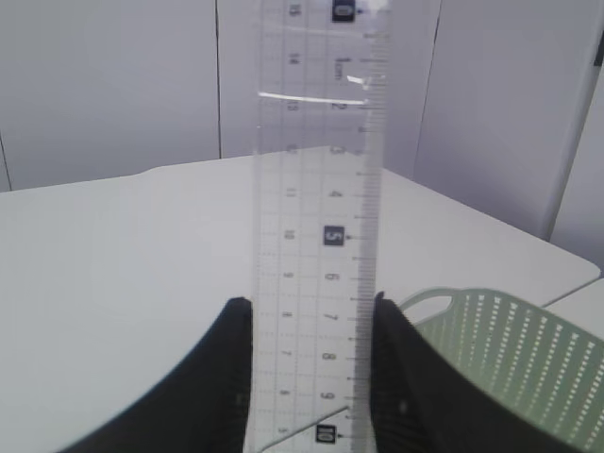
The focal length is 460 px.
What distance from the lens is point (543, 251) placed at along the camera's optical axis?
62.9 cm

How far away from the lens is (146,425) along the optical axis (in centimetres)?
6.7

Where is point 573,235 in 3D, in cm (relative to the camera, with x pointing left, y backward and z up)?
(-38.7, -67.1, -3.5)

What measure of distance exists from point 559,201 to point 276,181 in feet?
2.278

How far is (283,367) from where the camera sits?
0.112 meters

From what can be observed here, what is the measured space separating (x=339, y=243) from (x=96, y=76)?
0.854 meters

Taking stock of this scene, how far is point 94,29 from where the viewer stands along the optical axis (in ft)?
2.640

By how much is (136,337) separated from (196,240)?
19.1 cm

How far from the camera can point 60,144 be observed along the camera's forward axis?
0.846 metres

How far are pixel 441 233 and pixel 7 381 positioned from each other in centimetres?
53.1

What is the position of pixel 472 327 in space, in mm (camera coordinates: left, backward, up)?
(-136, -374, -93)

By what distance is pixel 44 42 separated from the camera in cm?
77.5

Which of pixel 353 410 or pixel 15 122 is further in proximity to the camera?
pixel 15 122

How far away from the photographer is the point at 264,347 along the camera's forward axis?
0.368ft

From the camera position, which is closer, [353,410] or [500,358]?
[353,410]

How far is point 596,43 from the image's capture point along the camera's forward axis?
620mm

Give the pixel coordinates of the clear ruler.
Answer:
(321, 237)

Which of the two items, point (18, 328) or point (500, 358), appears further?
point (18, 328)
